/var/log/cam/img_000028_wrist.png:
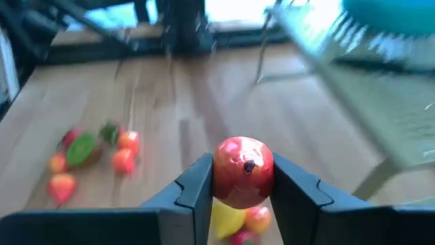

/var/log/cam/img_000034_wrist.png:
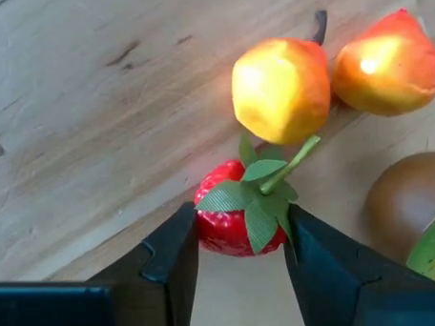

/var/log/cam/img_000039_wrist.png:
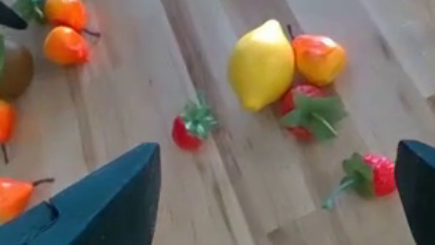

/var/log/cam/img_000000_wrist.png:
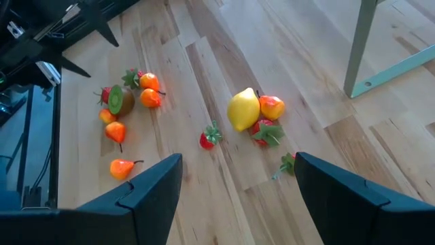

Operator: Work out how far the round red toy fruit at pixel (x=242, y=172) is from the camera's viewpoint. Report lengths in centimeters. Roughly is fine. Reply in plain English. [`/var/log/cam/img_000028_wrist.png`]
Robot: The round red toy fruit at pixel (x=242, y=172) lies at roughly 9cm from the camera.
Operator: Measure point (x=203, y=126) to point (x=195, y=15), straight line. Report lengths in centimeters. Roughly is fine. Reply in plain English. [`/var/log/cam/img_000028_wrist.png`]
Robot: Measured in 3D, the distance from point (x=203, y=126) to point (x=195, y=15) is 27cm.
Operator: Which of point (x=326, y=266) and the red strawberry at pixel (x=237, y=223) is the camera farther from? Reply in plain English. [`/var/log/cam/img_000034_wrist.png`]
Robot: Seen from the camera, of point (x=326, y=266) and the red strawberry at pixel (x=237, y=223) the further one is the red strawberry at pixel (x=237, y=223).
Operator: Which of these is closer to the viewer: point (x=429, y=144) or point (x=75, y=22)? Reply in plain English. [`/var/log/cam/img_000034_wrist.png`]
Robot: Of point (x=429, y=144) and point (x=75, y=22), the lower depth value goes to point (x=75, y=22).
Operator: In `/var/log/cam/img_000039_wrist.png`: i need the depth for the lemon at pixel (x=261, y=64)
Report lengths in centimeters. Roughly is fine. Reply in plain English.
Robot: From where the picture was taken, the lemon at pixel (x=261, y=64) is about 28cm away.
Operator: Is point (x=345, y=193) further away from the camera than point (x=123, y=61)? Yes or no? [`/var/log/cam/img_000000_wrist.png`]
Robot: no
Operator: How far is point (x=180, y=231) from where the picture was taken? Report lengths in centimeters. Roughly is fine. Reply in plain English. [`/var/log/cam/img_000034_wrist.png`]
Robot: The camera sees point (x=180, y=231) at a depth of 8cm.
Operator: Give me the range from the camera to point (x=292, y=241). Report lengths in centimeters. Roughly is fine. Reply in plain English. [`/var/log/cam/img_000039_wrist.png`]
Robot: Relative to the camera, point (x=292, y=241) sits at a depth of 28cm.
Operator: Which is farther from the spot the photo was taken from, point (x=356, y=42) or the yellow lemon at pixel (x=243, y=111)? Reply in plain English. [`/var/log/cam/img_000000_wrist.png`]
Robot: Measured from the camera, the farther of point (x=356, y=42) and the yellow lemon at pixel (x=243, y=111) is the yellow lemon at pixel (x=243, y=111).
